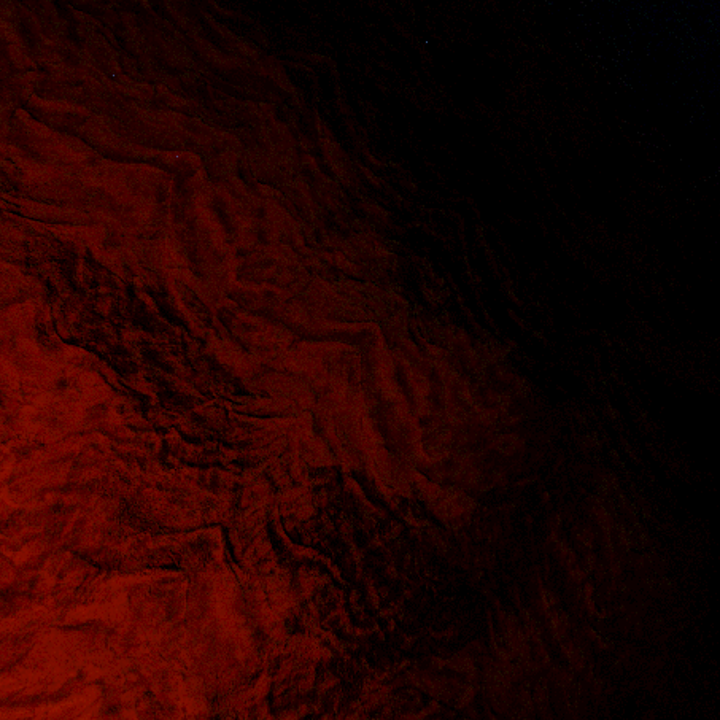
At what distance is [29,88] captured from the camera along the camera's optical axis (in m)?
2.43

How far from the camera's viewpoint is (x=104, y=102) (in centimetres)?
262

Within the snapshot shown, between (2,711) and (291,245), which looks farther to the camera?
(291,245)

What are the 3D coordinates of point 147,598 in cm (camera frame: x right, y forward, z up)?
(-88, 212, -97)

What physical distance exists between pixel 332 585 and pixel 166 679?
79 centimetres

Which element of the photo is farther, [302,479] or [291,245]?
[291,245]

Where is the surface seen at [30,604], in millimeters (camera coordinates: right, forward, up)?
(-1257, 1934, -922)

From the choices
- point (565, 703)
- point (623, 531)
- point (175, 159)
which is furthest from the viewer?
point (623, 531)

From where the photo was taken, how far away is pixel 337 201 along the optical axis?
124 inches

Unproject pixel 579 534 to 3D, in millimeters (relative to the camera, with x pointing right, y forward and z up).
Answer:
(1325, 3254, -1046)

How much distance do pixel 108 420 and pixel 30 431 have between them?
30 cm

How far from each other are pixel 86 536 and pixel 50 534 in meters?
0.14

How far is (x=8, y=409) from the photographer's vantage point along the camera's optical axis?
6.76ft

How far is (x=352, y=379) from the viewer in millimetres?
2842

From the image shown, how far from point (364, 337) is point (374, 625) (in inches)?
57.7

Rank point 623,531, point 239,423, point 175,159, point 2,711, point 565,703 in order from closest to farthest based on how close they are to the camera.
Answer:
point 2,711 → point 239,423 → point 175,159 → point 565,703 → point 623,531

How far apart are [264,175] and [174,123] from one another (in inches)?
22.7

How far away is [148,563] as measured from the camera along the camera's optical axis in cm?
215

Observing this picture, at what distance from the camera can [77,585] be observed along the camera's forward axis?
6.60 feet

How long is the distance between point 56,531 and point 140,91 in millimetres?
2314

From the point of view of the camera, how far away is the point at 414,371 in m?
3.04

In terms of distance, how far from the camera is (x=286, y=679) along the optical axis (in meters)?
2.30

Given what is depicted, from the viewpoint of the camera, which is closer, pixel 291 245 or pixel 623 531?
pixel 291 245
